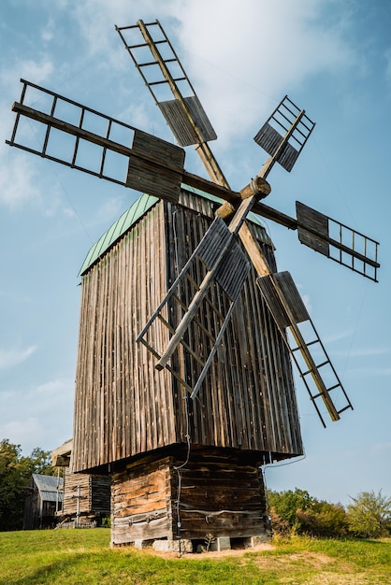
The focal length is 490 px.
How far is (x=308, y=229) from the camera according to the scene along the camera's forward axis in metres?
12.6

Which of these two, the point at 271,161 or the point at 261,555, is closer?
the point at 261,555

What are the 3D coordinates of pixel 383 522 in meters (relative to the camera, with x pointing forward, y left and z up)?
(20.75, -8.01, -9.80)

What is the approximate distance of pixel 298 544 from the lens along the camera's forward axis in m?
11.0

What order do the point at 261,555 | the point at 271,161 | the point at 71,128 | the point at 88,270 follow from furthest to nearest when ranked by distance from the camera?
the point at 88,270 → the point at 271,161 → the point at 261,555 → the point at 71,128

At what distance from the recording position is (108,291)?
1407 cm

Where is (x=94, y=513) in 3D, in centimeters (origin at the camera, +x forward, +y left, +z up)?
(2758, 568, -1249)

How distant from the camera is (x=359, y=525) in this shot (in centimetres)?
2034

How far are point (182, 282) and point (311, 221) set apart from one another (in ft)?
12.5

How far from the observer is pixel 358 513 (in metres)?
21.0

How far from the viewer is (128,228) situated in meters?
13.9

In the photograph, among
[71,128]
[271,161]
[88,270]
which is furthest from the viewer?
[88,270]

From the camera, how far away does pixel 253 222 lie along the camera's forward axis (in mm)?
14914

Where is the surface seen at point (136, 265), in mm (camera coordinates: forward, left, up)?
(13008, 1582, 710)

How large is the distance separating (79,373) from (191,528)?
583 cm

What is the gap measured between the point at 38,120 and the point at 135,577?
7.75 metres

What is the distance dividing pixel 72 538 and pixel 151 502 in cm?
721

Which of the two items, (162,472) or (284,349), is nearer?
(162,472)

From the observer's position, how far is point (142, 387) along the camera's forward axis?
11.5m

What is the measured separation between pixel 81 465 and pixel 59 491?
2595cm

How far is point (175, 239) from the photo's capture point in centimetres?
1233

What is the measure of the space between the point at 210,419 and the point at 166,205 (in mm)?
5460

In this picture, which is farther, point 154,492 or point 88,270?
point 88,270
